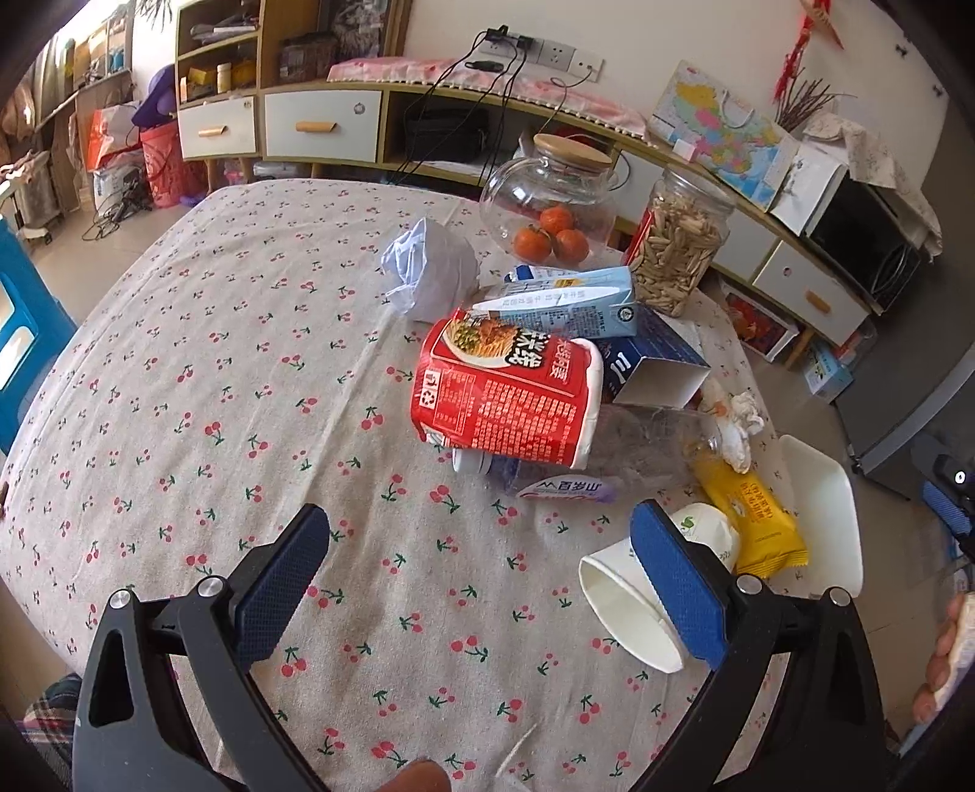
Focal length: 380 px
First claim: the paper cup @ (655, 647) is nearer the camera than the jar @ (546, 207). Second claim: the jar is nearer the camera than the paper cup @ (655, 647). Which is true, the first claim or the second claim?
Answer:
the first claim
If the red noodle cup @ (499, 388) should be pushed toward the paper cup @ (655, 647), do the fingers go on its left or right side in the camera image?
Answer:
left
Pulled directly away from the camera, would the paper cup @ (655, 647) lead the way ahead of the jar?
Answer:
no
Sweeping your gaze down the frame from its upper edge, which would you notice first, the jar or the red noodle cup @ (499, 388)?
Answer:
the jar
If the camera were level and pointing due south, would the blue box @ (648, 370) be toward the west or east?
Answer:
west
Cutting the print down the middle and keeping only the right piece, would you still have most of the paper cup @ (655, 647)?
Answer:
yes
